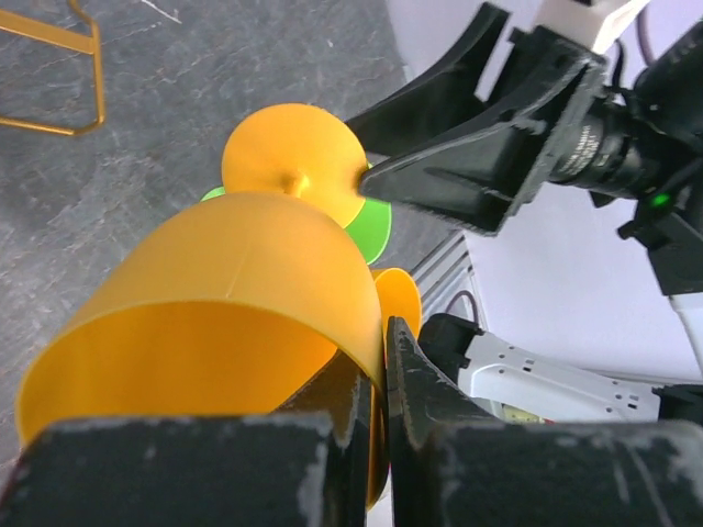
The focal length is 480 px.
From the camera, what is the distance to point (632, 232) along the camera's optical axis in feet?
0.944

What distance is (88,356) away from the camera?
128mm

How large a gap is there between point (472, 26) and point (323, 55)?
0.342 m

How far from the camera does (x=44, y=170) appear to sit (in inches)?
14.18

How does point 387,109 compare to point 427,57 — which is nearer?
point 387,109

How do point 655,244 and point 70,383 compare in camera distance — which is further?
point 655,244

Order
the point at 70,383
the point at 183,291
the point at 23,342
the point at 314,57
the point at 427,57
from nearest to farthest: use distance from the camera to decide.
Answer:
1. the point at 183,291
2. the point at 70,383
3. the point at 23,342
4. the point at 314,57
5. the point at 427,57

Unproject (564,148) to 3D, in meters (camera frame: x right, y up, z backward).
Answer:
(0.107, 0.058, -0.229)

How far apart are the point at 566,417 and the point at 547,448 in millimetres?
495

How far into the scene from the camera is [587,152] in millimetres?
257

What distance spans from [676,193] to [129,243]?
40.2 centimetres

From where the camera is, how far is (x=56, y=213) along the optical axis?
36.5 cm

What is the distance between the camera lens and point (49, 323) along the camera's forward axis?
36.1cm

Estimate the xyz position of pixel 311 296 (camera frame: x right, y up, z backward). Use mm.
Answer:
(-8, -7, -103)

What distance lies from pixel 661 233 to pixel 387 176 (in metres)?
0.181

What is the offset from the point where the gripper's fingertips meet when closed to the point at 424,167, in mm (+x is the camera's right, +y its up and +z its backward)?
(26, 67, -84)

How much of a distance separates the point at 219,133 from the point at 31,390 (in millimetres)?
395

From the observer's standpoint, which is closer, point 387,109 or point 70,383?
point 70,383

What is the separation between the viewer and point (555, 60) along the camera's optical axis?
0.213 meters

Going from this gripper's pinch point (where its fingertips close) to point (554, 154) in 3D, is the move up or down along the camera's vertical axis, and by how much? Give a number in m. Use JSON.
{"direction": "up", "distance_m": 0.074}

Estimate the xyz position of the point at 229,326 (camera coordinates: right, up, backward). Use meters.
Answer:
(-0.041, -0.022, -0.165)

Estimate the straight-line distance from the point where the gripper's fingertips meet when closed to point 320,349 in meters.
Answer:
0.030

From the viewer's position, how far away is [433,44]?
0.690 metres

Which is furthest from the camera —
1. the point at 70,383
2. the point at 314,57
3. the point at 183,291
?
the point at 314,57

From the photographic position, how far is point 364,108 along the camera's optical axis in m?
0.635

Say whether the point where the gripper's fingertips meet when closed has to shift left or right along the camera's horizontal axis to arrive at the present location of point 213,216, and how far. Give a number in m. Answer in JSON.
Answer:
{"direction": "left", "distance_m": 0.045}

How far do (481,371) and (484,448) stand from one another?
1.614 ft
